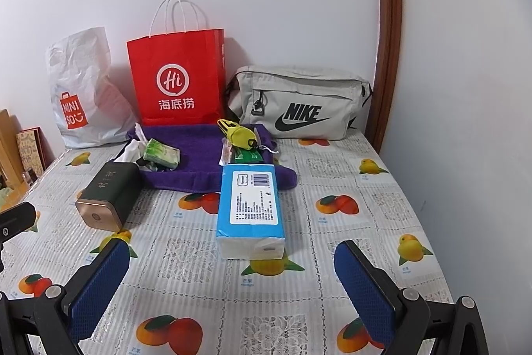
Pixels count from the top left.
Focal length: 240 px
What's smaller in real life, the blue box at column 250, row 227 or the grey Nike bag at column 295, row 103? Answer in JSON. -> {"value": "blue box"}
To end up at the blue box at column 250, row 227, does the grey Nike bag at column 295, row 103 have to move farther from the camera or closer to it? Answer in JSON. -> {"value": "closer"}
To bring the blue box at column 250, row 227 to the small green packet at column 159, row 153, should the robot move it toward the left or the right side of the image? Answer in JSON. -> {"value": "left"}
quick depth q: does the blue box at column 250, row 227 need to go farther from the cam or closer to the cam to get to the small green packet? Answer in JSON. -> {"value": "farther"}
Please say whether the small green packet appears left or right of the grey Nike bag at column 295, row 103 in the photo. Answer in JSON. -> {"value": "left"}
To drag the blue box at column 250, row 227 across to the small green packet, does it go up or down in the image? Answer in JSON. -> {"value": "up"}
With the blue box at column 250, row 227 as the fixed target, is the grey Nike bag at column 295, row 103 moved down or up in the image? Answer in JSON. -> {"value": "down"}
